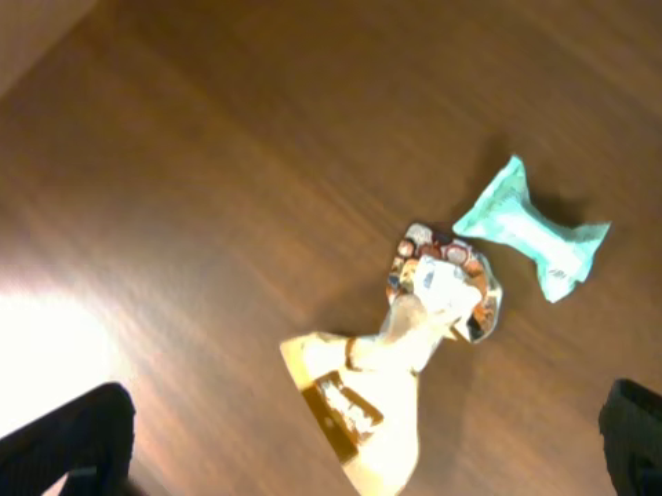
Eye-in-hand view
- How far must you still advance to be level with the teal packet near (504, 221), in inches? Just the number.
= 11.3
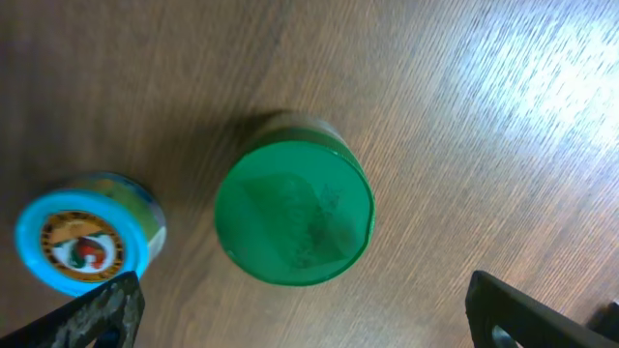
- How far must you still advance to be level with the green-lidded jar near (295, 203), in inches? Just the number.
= 1.4
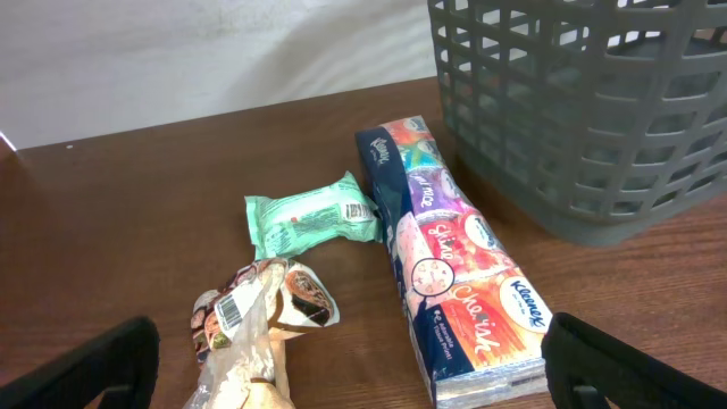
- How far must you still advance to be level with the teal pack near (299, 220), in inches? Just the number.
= 8.1
